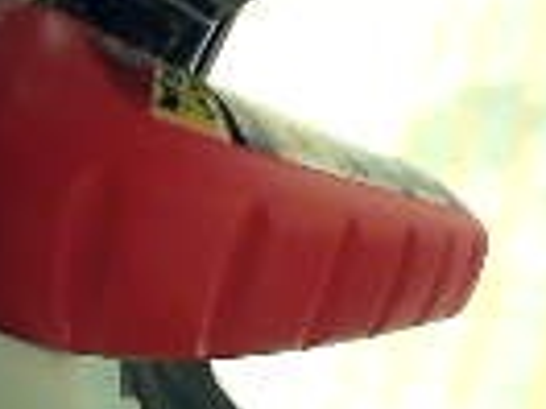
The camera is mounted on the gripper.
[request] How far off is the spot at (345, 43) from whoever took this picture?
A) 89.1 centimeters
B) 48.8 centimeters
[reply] B
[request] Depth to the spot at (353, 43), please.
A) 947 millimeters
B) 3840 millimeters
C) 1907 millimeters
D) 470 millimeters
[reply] D
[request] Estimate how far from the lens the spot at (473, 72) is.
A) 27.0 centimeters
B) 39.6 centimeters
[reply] A
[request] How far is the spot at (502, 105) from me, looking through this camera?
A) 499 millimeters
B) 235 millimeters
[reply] B
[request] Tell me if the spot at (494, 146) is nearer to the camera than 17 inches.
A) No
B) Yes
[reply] B
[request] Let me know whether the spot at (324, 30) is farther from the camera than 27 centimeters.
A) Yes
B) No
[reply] A
